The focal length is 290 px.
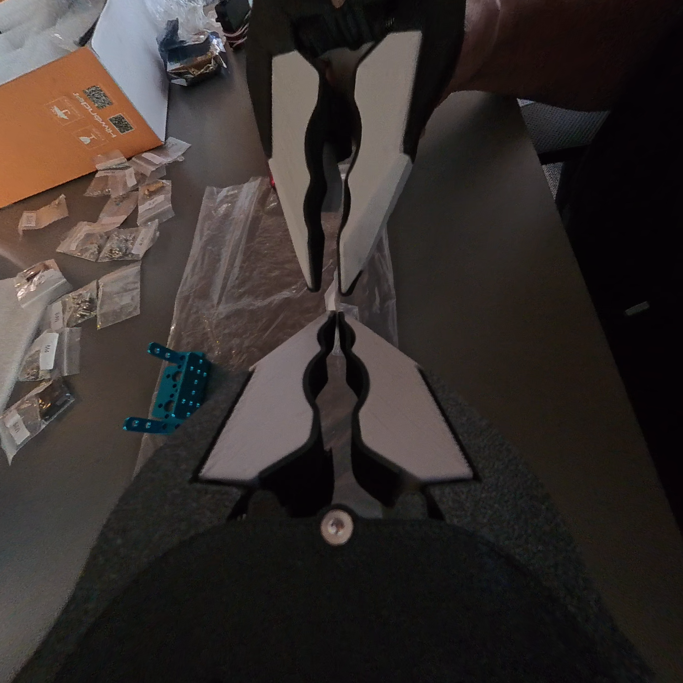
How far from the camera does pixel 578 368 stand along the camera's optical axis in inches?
6.28

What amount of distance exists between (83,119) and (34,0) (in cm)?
31.8

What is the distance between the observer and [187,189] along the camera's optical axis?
29.0 centimetres

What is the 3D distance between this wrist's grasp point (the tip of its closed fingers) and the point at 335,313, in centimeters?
1.2

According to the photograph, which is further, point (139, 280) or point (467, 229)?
point (139, 280)

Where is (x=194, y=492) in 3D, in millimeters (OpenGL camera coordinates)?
(-31, -32, -61)

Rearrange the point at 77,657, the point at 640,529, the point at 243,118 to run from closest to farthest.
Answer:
the point at 77,657 → the point at 640,529 → the point at 243,118

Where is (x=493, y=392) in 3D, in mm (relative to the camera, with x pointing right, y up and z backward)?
(87, -29, -164)

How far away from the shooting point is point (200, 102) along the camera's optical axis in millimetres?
348

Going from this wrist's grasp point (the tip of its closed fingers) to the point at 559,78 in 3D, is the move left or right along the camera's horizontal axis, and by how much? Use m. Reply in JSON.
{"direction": "right", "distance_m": 0.155}

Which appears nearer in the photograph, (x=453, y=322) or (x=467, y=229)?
(x=453, y=322)

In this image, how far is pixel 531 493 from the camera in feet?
0.199

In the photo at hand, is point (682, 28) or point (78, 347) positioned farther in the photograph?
point (78, 347)

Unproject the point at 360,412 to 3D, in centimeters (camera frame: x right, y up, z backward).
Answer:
(0.5, -2.0, -8.0)

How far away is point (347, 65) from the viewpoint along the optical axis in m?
0.137

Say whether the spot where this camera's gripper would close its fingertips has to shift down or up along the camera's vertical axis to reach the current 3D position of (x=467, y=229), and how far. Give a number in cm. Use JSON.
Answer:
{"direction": "up", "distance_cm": 6.7}

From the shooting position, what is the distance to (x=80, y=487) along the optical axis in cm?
19.1

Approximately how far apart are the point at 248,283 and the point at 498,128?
0.242 metres

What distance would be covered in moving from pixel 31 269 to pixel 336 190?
318mm

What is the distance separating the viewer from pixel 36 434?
0.211 metres

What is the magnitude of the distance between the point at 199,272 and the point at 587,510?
0.970 feet

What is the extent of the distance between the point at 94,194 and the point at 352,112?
32.0 centimetres

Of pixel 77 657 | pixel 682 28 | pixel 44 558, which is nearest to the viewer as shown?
pixel 77 657

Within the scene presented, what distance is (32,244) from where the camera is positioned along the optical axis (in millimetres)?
307

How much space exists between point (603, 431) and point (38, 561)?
33.7 centimetres

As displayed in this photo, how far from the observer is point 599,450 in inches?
5.66

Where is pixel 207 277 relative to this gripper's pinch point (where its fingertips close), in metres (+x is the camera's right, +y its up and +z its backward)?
(-0.112, 0.039, -0.087)
